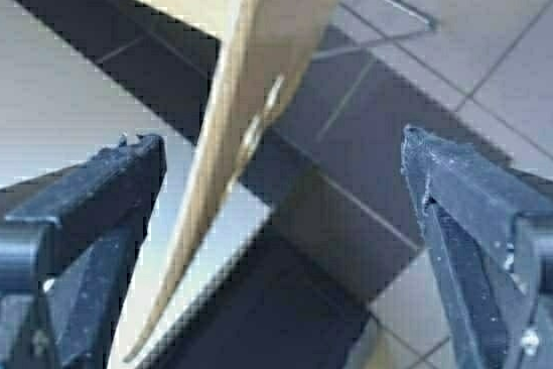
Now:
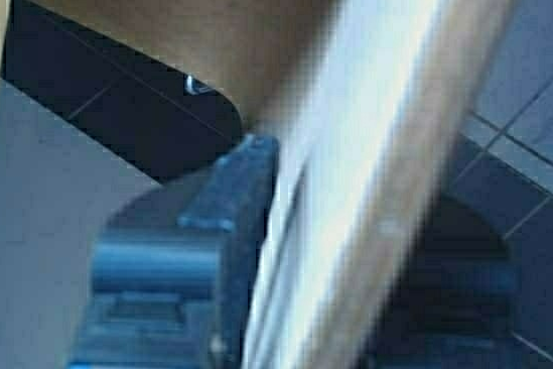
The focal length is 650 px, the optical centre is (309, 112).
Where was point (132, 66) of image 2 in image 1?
[202, 57]
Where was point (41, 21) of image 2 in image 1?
[130, 17]
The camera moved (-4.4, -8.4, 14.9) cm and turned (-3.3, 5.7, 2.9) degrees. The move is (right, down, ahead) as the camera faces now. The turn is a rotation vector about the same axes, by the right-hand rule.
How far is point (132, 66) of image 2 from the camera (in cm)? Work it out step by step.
In image 1: (202, 57)
Lens distortion: small
Corrected for the turn = (202, 57) rotated by (3.3, -5.7, -2.9) degrees = (130, 25)
Parallax in y = 25 - 66 = -41 px
Pixels from centre = 25 - 112 = -87 px
Depth = (focal length × move down - pixels from centre × move ahead) / parallax = (650 × (-8.4) - (-87) × 14.9) / (-41) = (-5460 - (-1296.3)) / (-41) = -4163.7 / (-41) = 101.6 cm
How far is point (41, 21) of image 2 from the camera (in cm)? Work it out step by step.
In image 1: (130, 17)
Lens distortion: small
Corrected for the turn = (130, 17) rotated by (3.3, -5.7, -2.9) degrees = (50, -14)
Parallax in y = -14 - 21 = -35 px
Pixels from centre = -14 - 112 = -126 px
Depth = (focal length × move down - pixels from centre × move ahead) / parallax = (650 × (-8.4) - (-126) × 14.9) / (-35) = (-5460 - (-1877.4)) / (-35) = -3582.6 / (-35) = 102.4 cm
